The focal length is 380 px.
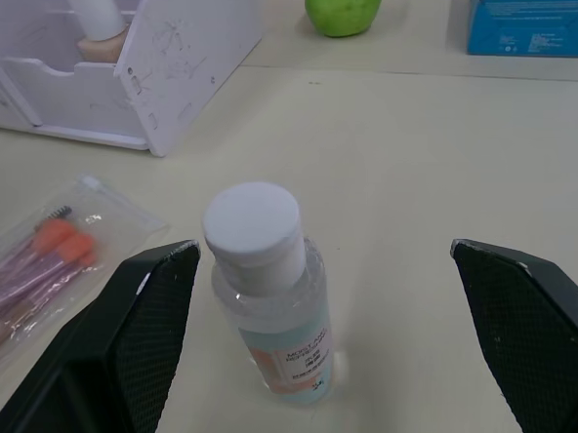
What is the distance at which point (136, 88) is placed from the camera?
238 mm

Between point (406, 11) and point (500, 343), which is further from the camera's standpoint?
point (406, 11)

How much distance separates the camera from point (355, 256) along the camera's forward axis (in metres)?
0.198

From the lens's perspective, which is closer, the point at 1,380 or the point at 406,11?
the point at 1,380

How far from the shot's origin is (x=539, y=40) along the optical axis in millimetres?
284

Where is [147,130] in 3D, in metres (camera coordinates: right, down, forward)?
(-0.094, -0.057, 0.256)

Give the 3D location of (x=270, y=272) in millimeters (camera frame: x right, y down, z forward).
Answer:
(-4, 12, 84)

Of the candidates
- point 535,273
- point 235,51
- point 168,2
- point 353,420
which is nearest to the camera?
point 535,273

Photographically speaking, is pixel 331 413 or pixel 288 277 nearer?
pixel 288 277

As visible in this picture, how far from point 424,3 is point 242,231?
402mm

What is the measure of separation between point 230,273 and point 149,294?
1.9cm

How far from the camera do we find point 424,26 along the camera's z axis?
1.154 ft

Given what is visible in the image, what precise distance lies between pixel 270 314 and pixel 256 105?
235 mm

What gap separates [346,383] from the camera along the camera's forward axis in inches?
6.16

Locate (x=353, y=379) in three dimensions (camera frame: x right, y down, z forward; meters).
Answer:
(0.027, 0.067, 0.157)

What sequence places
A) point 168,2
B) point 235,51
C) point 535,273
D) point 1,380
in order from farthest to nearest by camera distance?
1. point 235,51
2. point 168,2
3. point 1,380
4. point 535,273

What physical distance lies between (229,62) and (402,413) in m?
0.297

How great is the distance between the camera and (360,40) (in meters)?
0.350

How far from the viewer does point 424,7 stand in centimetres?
37.7

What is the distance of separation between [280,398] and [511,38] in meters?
0.303

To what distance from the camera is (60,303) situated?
0.201 meters

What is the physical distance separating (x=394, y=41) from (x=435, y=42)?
0.035 m

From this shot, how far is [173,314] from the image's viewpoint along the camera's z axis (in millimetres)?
85
